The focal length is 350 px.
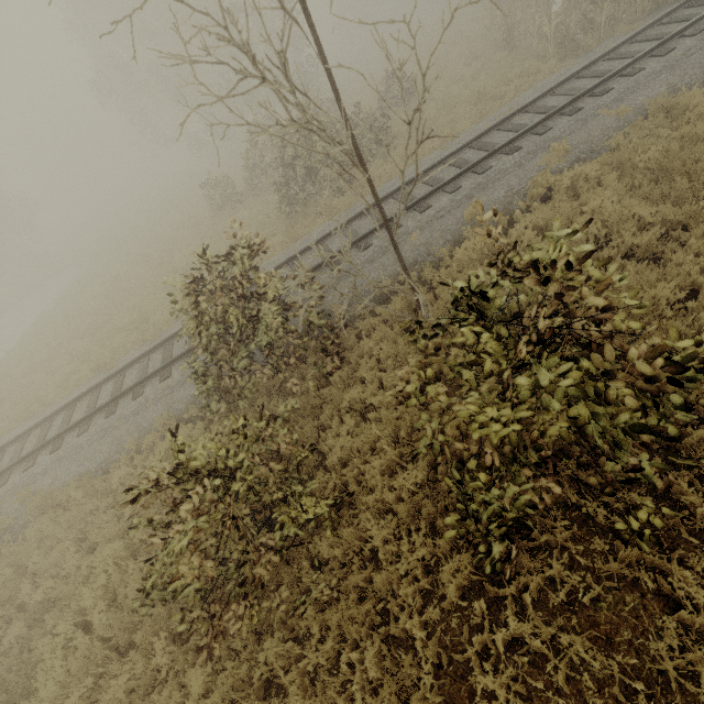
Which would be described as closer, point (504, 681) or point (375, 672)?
point (504, 681)

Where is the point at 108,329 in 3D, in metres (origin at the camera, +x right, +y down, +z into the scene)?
(-11.16, -1.03, 16.12)

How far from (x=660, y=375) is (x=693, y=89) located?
447 inches

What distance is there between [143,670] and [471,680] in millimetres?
5086

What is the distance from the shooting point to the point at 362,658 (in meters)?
4.61

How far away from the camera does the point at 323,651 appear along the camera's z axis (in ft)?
15.8

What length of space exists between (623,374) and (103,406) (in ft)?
41.7

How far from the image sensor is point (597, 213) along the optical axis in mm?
7629

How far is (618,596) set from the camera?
407cm

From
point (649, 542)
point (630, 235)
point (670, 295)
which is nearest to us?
point (649, 542)

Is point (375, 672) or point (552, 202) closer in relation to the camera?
point (375, 672)

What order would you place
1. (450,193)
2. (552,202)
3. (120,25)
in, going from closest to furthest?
(552,202)
(450,193)
(120,25)

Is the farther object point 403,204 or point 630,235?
point 403,204

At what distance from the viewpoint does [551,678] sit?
12.8 ft

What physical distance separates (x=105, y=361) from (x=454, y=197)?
13481 mm

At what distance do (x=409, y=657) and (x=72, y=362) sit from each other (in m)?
18.5

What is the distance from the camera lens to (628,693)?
3.60m
